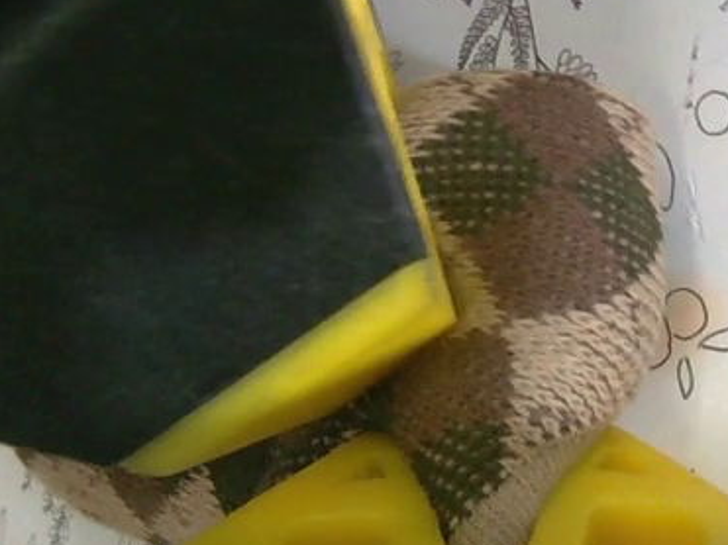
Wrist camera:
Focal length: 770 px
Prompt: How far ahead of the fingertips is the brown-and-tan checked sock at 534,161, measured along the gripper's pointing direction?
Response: 1.1 centimetres more.

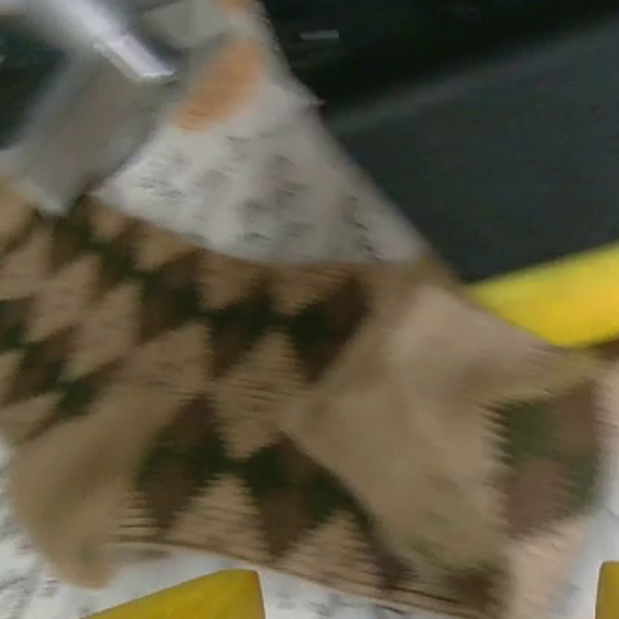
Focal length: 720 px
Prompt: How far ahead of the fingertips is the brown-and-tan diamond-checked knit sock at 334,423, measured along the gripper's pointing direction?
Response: 6.6 centimetres more.

